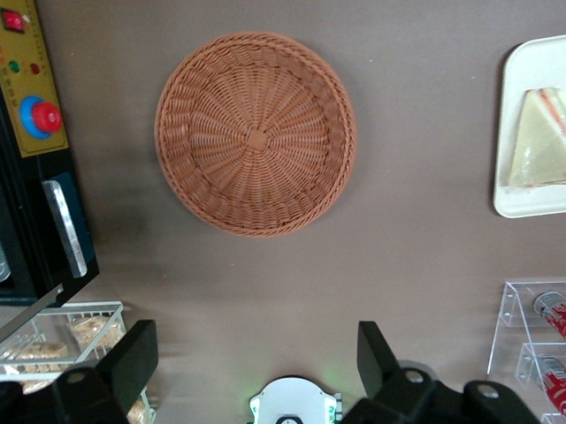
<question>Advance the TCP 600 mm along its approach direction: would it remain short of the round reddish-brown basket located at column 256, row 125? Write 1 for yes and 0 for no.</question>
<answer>0</answer>
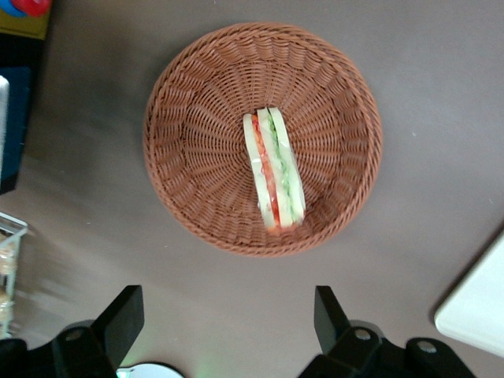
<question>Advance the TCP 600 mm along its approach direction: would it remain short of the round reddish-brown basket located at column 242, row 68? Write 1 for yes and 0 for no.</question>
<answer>0</answer>
